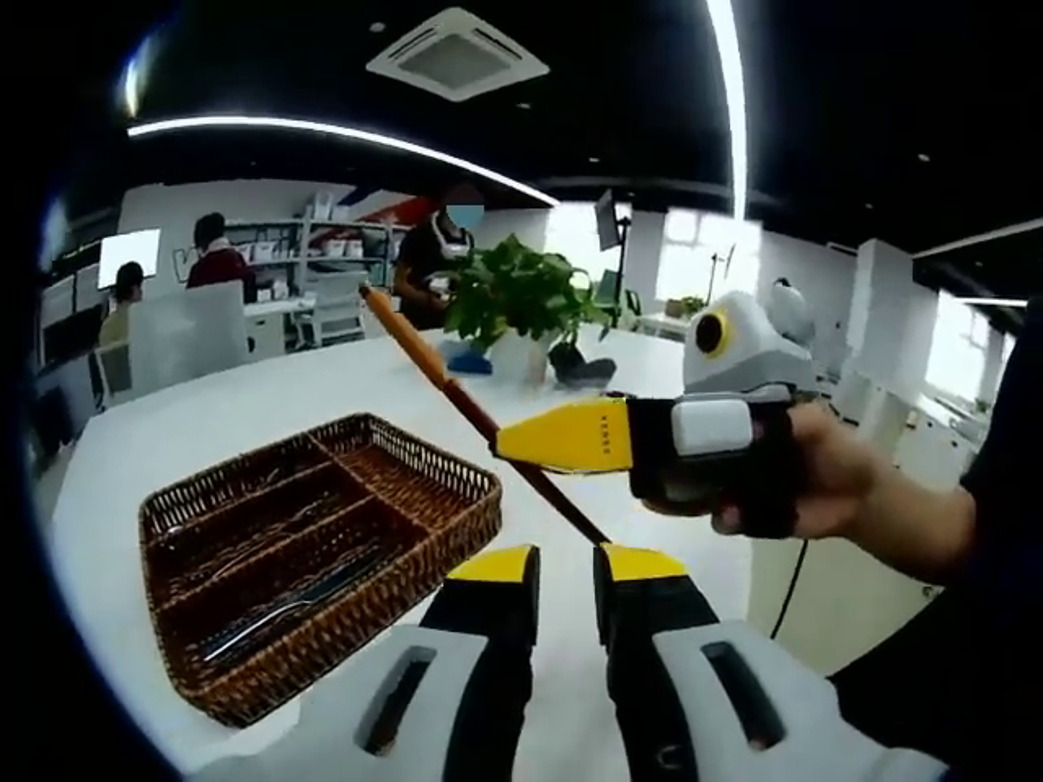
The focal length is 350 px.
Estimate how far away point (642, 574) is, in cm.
8.8
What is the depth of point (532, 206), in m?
5.471
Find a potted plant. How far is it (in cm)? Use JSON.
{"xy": [515, 302], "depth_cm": 63.4}
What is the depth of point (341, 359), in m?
0.823
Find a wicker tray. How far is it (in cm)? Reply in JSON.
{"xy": [388, 520], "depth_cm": 26.7}
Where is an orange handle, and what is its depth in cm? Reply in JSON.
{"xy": [429, 362], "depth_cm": 13.6}
